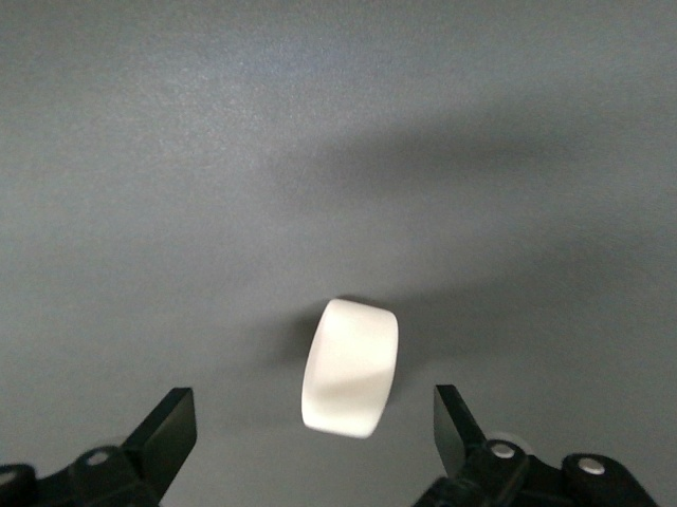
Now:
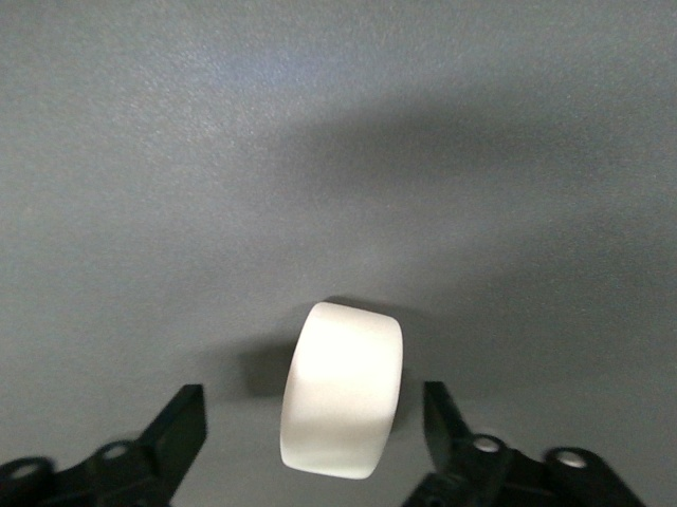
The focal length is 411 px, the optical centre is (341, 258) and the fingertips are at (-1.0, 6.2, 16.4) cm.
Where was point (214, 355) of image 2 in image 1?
[239, 336]
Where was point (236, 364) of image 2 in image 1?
[260, 342]
